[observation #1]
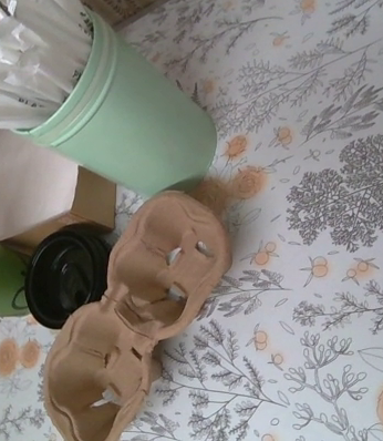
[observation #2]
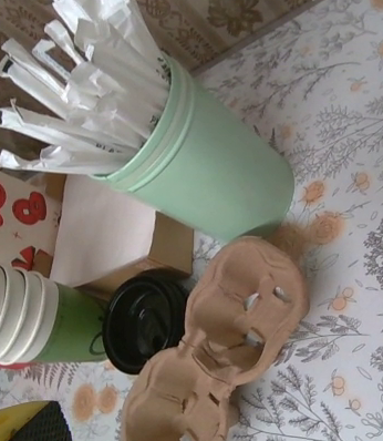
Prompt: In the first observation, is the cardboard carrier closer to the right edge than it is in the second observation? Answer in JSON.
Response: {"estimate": "no"}

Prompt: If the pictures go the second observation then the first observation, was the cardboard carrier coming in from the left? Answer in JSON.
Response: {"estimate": "no"}

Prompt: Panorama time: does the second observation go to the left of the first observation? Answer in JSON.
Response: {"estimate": "yes"}

